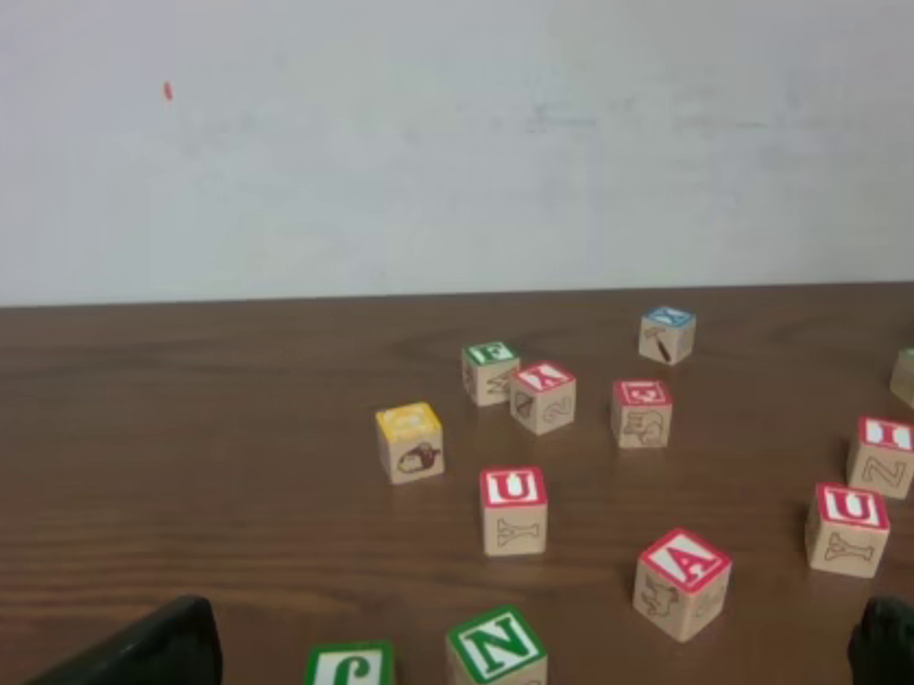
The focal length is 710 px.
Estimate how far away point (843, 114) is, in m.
0.58
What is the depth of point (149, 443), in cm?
42.7
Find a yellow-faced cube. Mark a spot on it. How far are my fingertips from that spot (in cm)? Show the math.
Where the fingertips would meet: at (523, 639), depth ≈ 9.5 cm
Yellow-faced cube: at (411, 430), depth ≈ 38.9 cm
Forward = object depth − fingertip depth = 38.9 − 9.5 = 29.4 cm
Right of the fingertips ≈ -6.5 cm
Down from the fingertips ≈ -1.0 cm
Total distance = √(forward² + right² + down²) = √(29.4² + (-6.5)² + (-1.0)²) = 30.1 cm
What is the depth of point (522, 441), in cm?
43.1
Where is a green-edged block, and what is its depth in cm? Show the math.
Location: (498, 646)
Edges: (464, 660), (528, 628)
Apparent size = √((528 − 464)² + (660 − 628)²) = 72 px
True size ≈ 2.7 cm
Depth = focal length × true size / apparent size = 710 × 2.7 / 72 = 26.6 cm
